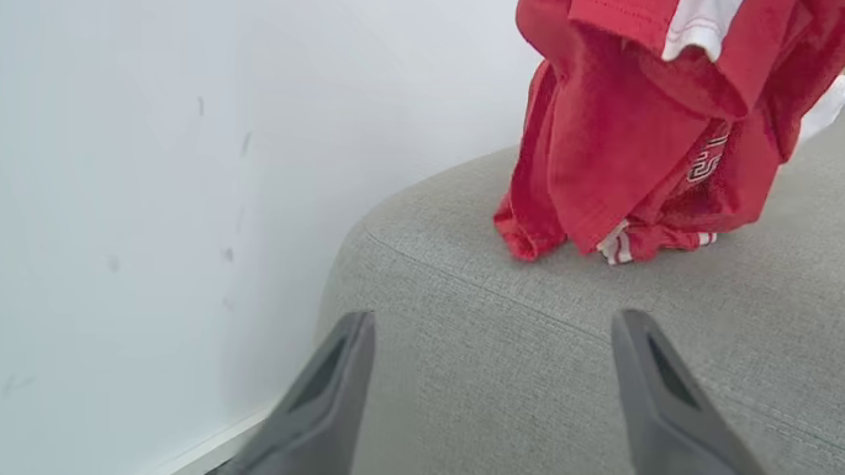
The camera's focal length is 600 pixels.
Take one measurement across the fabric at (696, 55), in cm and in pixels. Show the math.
Real span ~ 16.3 cm
Edges: (525, 37), (839, 71)
Apparent span = sqrt((839 - 525)**2 + (71 - 37)**2) = 316 px
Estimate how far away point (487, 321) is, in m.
0.384
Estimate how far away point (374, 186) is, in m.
0.652
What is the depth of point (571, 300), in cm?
37.0
